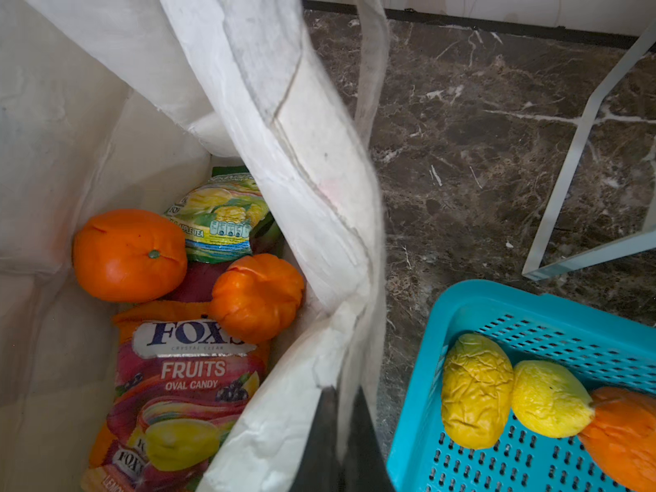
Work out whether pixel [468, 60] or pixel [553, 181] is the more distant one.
Pixel [468, 60]
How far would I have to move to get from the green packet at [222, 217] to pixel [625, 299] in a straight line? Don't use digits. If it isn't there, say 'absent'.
Thirty-seven centimetres
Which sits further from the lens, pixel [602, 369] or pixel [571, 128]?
Pixel [571, 128]
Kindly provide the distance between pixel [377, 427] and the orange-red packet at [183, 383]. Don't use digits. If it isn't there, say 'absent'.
Nineteen centimetres
